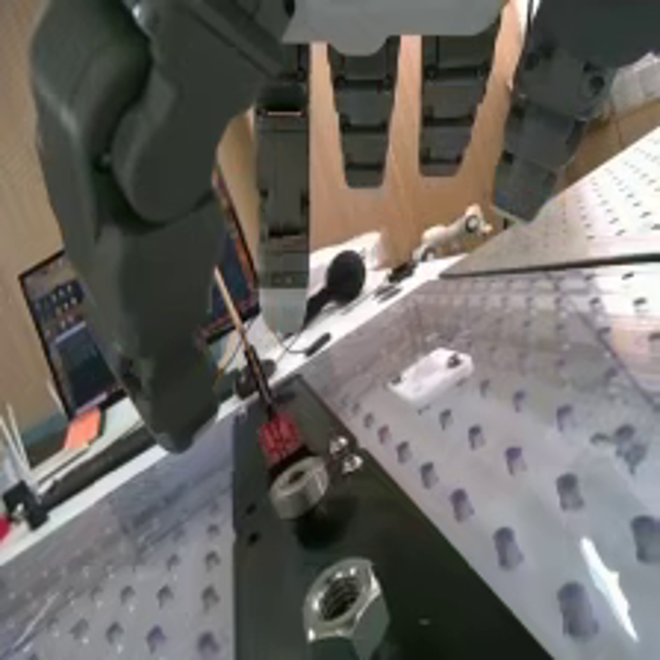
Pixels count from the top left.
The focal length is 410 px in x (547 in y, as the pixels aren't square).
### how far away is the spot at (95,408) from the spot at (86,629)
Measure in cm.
Around 91.7 centimeters, point to point.

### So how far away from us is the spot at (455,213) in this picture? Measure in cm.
The spot at (455,213) sits about 281.9 centimeters away.

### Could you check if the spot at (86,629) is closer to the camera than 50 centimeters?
Yes

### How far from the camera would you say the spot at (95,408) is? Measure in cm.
It's roughly 98.9 centimeters from the lens.

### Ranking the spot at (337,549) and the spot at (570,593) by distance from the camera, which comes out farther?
The spot at (337,549) is more distant.

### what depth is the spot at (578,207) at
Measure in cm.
Depth: 40.2 centimeters.

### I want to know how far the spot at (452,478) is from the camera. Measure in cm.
Close to 15.4 centimeters.

